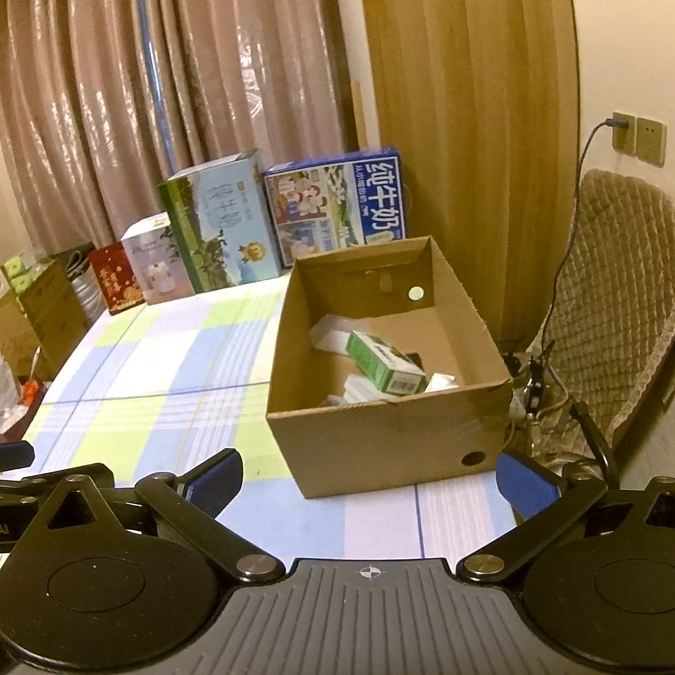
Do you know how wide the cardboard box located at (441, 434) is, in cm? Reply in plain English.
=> The real-world width of the cardboard box located at (441, 434) is close to 21.7 cm.
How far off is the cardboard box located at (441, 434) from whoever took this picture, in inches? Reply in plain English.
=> The depth of the cardboard box located at (441, 434) is 13.4 in.
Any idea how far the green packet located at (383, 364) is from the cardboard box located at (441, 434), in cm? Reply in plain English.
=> Measured point to point, the green packet located at (383, 364) and the cardboard box located at (441, 434) are 13.5 cm apart.
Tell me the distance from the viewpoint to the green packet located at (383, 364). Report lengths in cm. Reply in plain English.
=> The distance from the camera to the green packet located at (383, 364) is 45.1 cm.
